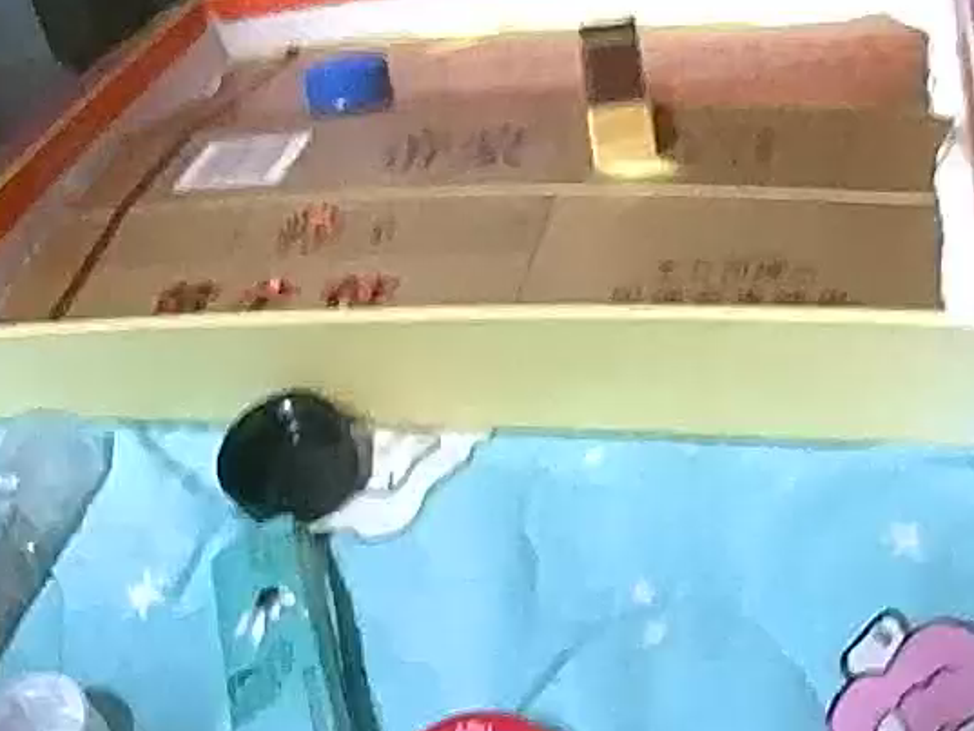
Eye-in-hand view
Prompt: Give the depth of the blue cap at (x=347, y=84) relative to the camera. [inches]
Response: 14 in

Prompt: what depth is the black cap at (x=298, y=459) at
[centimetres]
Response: 23 cm

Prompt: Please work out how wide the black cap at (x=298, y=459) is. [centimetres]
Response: 3 cm

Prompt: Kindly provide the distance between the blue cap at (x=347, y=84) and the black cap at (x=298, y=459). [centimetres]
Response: 19 cm

